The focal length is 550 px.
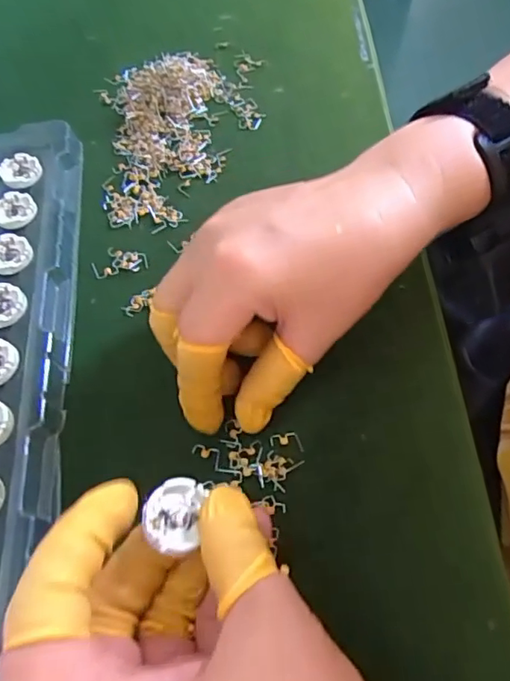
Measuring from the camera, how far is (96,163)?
343 mm

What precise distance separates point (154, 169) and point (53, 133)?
0.07 meters

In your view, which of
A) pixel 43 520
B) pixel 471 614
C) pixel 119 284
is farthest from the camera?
pixel 119 284

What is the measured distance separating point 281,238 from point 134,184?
0.532 feet

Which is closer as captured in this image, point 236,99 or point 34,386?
point 34,386

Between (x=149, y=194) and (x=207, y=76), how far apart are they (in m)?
0.11

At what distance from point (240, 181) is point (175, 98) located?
3.09 inches

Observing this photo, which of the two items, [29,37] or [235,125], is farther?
[29,37]

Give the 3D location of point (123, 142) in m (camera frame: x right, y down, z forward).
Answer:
(-0.083, -0.125, 0.346)

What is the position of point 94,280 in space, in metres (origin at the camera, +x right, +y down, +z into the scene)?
(-0.085, -0.032, 0.298)

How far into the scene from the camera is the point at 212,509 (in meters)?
0.18

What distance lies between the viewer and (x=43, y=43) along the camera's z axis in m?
0.42

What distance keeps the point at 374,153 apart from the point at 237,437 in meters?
0.14

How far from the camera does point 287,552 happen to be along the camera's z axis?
224mm

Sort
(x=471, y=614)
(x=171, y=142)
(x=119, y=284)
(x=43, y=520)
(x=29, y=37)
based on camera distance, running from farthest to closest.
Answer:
(x=29, y=37), (x=171, y=142), (x=119, y=284), (x=43, y=520), (x=471, y=614)

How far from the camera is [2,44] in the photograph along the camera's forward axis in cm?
42.2

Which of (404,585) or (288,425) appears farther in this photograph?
(288,425)

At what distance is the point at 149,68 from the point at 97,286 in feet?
0.56

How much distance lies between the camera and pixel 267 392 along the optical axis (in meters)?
0.23

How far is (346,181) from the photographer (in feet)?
0.71

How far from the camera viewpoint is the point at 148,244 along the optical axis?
0.31m

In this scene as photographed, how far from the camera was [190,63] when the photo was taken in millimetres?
366

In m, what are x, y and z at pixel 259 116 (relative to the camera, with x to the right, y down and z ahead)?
(0.003, -0.145, 0.349)
